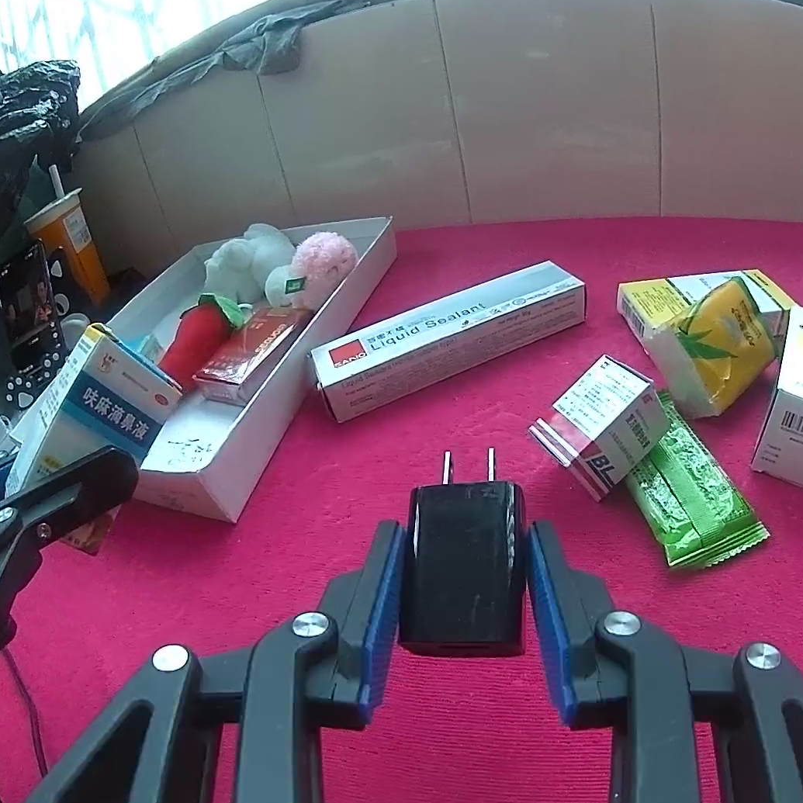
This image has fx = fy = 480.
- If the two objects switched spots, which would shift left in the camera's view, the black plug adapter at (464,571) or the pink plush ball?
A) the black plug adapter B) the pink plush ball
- A
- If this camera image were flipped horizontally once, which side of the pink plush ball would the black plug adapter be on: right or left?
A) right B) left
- B
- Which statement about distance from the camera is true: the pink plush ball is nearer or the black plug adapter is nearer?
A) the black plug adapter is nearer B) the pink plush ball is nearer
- A
